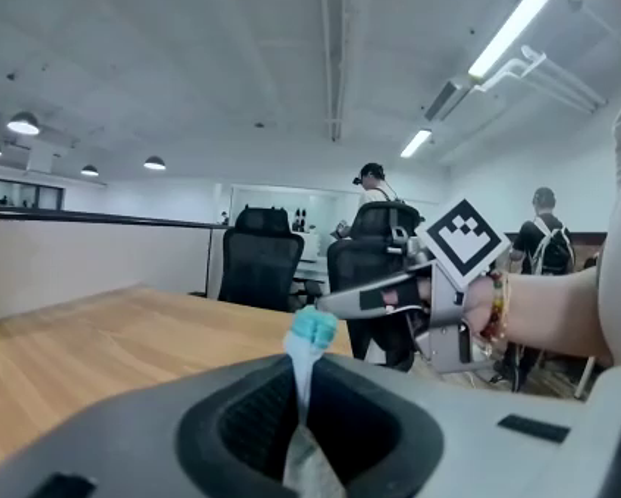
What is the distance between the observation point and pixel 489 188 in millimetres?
3449

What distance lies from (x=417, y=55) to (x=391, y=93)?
3.050 ft

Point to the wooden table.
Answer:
(50, 359)

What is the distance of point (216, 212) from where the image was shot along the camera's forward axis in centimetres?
478.8

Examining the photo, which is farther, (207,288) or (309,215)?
(309,215)

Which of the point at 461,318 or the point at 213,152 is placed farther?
the point at 213,152

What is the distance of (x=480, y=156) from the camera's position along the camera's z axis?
3674 mm

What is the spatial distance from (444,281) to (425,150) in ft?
17.66

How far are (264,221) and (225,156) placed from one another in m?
4.38

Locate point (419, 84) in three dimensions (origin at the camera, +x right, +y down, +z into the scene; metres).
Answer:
(1.655, -2.449, 2.681)

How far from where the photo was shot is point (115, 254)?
0.61 meters

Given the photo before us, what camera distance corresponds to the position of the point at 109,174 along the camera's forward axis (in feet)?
15.17

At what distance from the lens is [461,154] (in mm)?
4122

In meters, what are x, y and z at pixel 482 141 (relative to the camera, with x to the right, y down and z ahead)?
(3.299, -2.022, 3.399)

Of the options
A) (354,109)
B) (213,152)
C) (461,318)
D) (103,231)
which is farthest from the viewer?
(213,152)

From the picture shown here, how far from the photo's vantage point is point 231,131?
4767mm

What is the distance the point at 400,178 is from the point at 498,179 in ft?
6.92

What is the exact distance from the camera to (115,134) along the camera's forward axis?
4.11m

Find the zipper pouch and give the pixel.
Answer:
(311, 332)
